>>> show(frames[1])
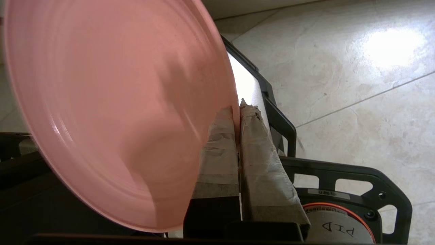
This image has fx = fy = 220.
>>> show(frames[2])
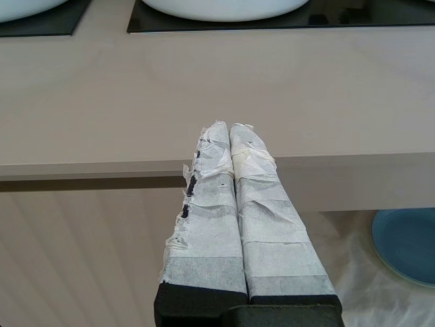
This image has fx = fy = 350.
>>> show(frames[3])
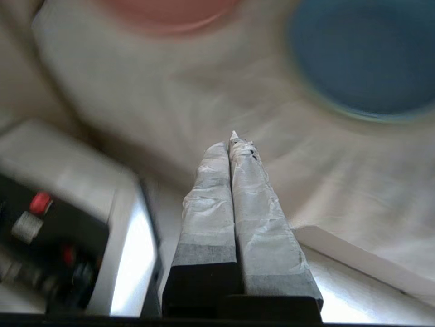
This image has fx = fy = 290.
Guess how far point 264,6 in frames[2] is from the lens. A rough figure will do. about 52 centimetres
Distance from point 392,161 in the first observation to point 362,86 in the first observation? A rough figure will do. about 23 centimetres
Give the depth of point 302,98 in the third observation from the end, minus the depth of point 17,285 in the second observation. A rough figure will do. 17 centimetres
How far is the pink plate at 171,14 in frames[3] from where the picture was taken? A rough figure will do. about 35 centimetres
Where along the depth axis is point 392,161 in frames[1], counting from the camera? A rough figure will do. about 60 centimetres
